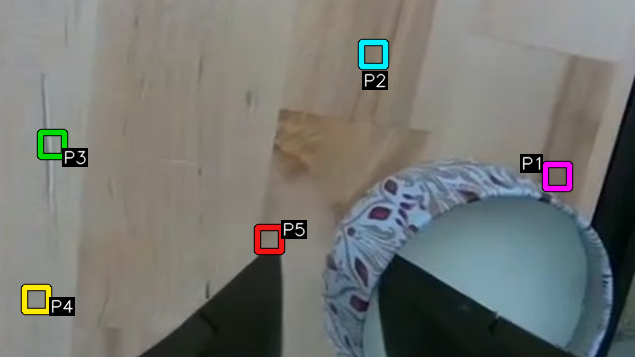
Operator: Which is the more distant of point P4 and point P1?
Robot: Comparing point P4 with point P1, the object at greater depth is point P1.
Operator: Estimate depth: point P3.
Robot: Along the camera's viewing axis, point P3 is 109 millimetres out.
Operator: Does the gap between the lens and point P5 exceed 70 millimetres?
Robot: yes
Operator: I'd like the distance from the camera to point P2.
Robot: Point P2 has a depth from the camera of 122 millimetres.
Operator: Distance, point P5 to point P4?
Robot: From point P5 to point P4 it is 58 millimetres.
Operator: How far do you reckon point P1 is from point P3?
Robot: The direct distance between point P1 and point P3 works out to 131 millimetres.
